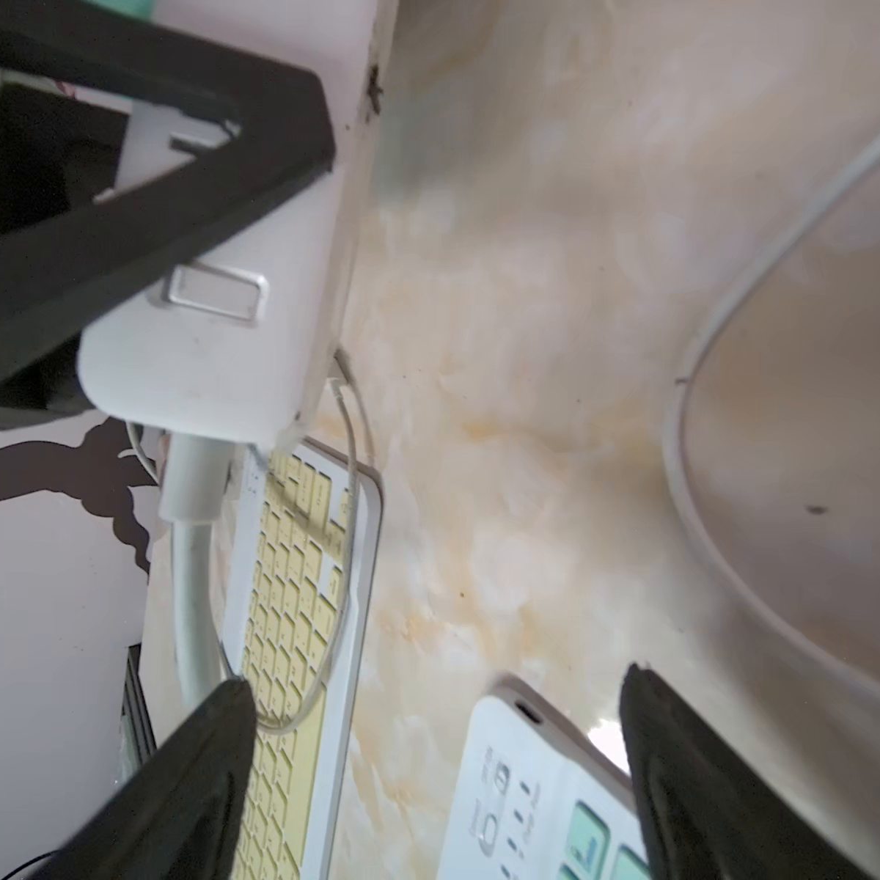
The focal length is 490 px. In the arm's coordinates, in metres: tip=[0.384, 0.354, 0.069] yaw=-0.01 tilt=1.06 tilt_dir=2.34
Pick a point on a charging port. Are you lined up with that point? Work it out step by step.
Charging port: pixel (528, 712)
Where the gripper would land, going straight down: (592, 663)
Offset right in the picture ≈ -0.023 m
Offset up in the picture ≈ -0.016 m
Picture right, in the arm's axes = (cos(yaw), sin(yaw)) = (cos(-0.01), sin(-0.01)) = (1.000, -0.010)
Picture up, in the arm's axes = (-sin(yaw), cos(yaw)) = (0.010, 1.000)
Move = offset right · picture right + offset up · picture up = -0.023 · (1.000, -0.010) + (-0.016) · (0.010, 1.000) = (-0.023, -0.016) m
Target = tip + move = (0.384, 0.354) + (-0.023, -0.016) = (0.361, 0.338) m
Length of the move = √((-0.023)² + (-0.016)²) = 0.028 m
Lined up (within 0.02 m)? 0.028 ≥ 0.02, so no
